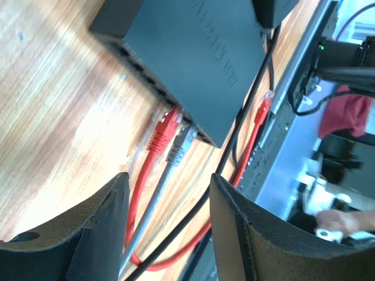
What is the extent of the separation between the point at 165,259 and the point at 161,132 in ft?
0.56

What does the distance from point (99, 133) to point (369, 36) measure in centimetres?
46.2

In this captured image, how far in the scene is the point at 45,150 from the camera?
0.15 meters

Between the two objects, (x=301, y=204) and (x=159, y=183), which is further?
(x=301, y=204)

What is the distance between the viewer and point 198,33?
7.16 inches

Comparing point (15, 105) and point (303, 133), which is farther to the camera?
point (303, 133)

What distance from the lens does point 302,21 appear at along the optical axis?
430 mm

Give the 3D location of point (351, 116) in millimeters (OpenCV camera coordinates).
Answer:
(450, -66, 846)

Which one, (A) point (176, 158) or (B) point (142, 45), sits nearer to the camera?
(B) point (142, 45)

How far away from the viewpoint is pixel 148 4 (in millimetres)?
140

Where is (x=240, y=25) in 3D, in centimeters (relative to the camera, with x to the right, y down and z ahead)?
(3.9, -8.5, 22.5)

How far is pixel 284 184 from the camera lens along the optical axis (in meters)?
0.71

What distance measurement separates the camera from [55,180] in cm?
15.8

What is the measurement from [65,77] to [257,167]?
1.249ft

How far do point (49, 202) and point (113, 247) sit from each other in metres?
0.07

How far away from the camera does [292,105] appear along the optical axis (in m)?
0.51

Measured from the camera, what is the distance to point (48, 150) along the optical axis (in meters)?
0.15
